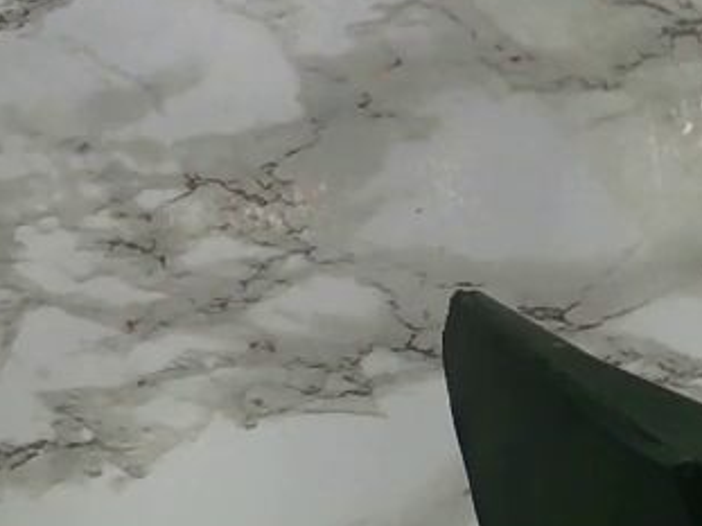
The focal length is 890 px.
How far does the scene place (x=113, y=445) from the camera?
1.008 ft

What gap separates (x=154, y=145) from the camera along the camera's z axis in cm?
26.7

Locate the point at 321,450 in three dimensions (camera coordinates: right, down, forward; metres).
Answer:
(-0.011, 0.063, 0.306)

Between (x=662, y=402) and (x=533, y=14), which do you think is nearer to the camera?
(x=662, y=402)

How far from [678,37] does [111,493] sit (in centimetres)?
23.6

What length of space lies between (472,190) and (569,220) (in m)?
0.03

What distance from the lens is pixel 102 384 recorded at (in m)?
0.30

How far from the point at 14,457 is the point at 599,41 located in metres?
0.24

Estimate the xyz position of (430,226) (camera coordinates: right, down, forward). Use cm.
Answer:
(2.3, -1.1, 27.6)

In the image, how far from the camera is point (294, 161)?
0.880 ft

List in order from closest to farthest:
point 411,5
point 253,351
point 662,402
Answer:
point 662,402, point 411,5, point 253,351

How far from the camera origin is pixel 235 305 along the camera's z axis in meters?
0.29

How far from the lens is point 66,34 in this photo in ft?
0.83

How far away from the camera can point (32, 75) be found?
10.18 inches

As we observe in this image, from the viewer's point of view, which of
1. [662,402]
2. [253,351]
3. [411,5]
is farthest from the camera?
[253,351]

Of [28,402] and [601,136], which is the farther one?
[28,402]

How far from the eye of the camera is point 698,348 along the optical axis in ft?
0.95

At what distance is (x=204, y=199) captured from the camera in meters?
0.27

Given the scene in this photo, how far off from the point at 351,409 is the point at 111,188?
10.7cm

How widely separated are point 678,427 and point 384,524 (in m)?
0.23

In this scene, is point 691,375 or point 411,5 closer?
point 411,5

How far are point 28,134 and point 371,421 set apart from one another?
146 millimetres

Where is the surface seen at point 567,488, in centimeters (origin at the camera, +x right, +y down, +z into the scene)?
(2.3, 2.4, 10.2)
